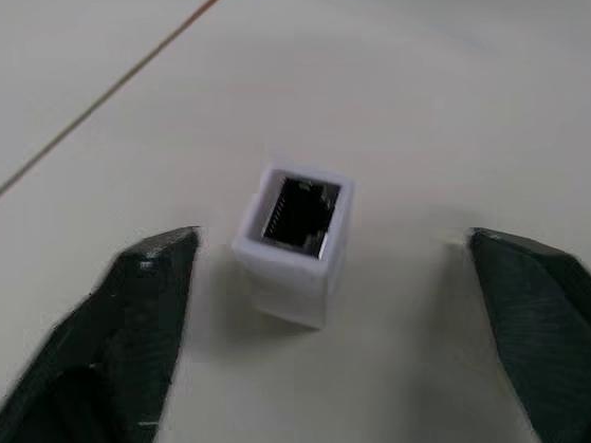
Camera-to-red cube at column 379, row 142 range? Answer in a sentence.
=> I don't see the red cube anywhere in the frame.
Please verify whether the lens is less than 7 inches from the surface at column 3, row 180. (Y/N)
=> Y
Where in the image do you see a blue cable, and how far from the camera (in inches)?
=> I don't see a blue cable.
What is the true 3D distance from the surface at column 183, row 238 to the surface at column 289, row 260? Tell me briefly.
=> Around 1.0 inches, point to point.
Compute the norm of the vector from the surface at column 473, row 289 to the white coupler at column 294, row 244. Tell me briefly.
=> About 1.8 inches, straight-line.
